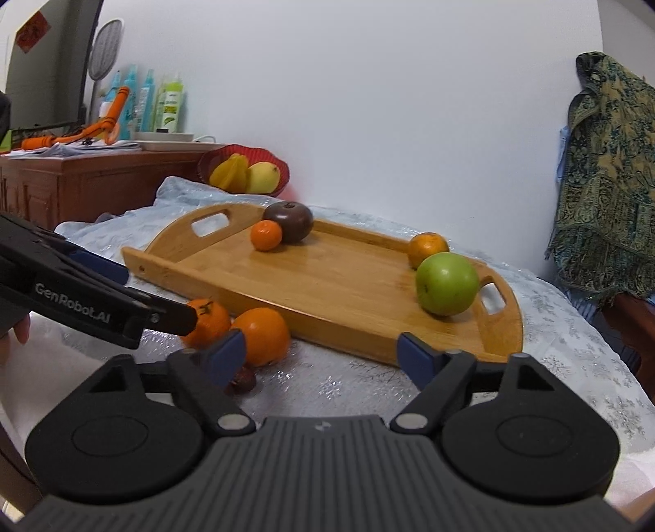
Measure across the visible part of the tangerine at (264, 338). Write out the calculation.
True size ≈ 3.6 cm
Endpoints: (252, 309), (274, 361)
Apparent size = √((274 - 252)² + (361 - 309)²) = 56 px
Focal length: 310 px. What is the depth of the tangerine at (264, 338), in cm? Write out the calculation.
Depth = focal length · true size / apparent size = 310 · 3.6 / 56 = 19.9 cm
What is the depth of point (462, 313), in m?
0.277
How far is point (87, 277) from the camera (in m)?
0.105
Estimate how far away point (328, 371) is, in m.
0.197
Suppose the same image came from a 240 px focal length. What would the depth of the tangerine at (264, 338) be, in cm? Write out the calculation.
Depth = focal length · true size / apparent size = 240 · 3.6 / 56 = 15.4 cm
